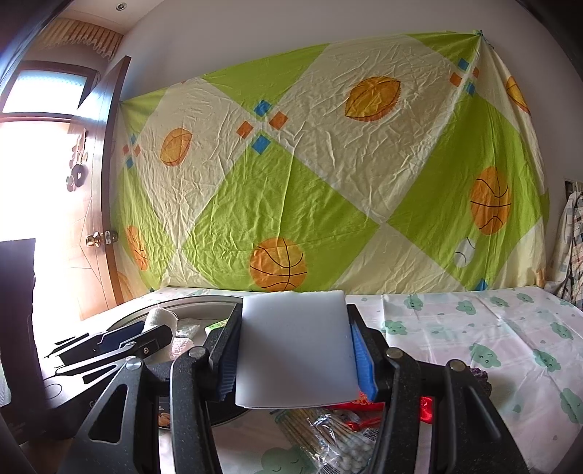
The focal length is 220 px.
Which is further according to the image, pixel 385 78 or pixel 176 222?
pixel 176 222

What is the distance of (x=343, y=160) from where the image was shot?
1.448 feet

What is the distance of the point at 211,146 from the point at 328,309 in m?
0.568

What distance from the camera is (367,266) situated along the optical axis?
49.4 centimetres

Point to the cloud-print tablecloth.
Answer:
(492, 328)

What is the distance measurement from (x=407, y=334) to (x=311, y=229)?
29.6cm

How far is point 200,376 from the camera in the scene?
0.217 feet

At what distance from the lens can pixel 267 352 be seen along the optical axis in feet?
0.307

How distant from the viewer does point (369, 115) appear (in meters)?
0.405

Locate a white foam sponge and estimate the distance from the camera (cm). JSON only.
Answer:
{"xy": [293, 346], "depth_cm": 9.5}

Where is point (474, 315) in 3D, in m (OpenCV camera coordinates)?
(0.343, 0.121, 0.309)

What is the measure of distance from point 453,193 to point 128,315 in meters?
0.695

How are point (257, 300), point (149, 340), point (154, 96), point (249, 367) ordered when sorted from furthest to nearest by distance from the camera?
point (154, 96) → point (149, 340) → point (257, 300) → point (249, 367)

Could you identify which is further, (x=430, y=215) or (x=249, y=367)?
(x=430, y=215)

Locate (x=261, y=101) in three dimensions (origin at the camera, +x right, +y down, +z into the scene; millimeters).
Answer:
(-81, -371, 464)

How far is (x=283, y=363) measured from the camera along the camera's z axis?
0.296ft

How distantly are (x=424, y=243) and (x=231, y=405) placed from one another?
1.572 feet

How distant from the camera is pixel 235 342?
93mm

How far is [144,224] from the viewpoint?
64.3cm
